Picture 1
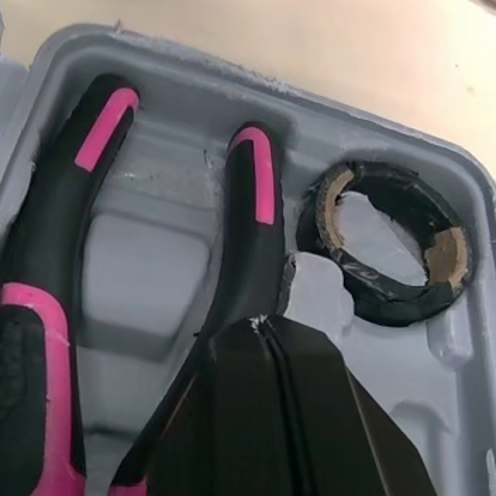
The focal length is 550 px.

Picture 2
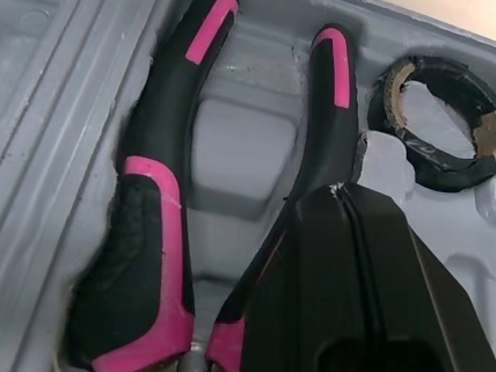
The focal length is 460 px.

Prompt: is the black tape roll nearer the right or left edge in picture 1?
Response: right

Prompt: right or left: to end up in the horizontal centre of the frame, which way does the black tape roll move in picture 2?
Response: left

